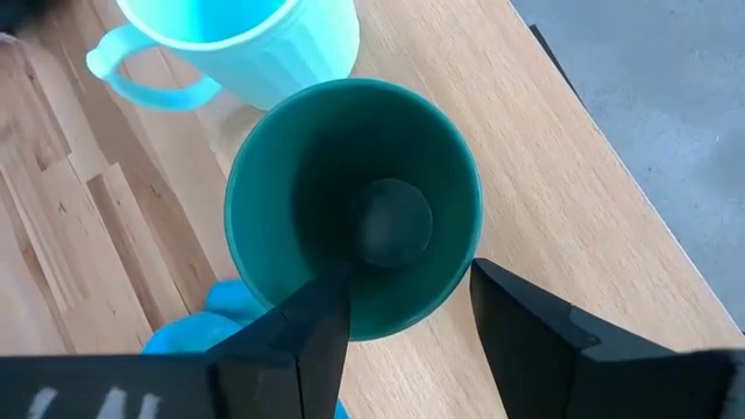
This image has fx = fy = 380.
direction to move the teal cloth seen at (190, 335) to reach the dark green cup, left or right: right
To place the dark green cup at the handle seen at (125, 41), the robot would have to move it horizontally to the left in the image.
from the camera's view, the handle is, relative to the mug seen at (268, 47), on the left.
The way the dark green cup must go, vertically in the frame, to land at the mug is up.
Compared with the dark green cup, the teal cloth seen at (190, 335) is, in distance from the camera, farther.
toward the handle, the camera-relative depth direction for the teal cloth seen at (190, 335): closer
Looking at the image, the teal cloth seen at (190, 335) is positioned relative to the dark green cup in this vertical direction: down.
